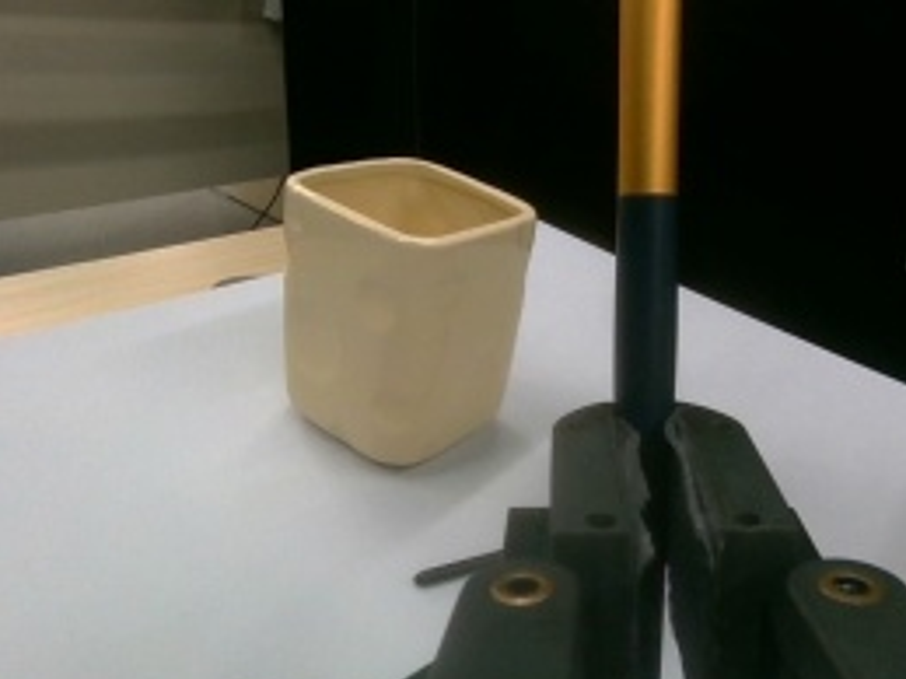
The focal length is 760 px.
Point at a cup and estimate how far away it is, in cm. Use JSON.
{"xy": [414, 351], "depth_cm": 29.7}
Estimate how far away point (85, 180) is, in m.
1.39
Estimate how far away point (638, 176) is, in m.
0.08
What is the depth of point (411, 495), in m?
0.32
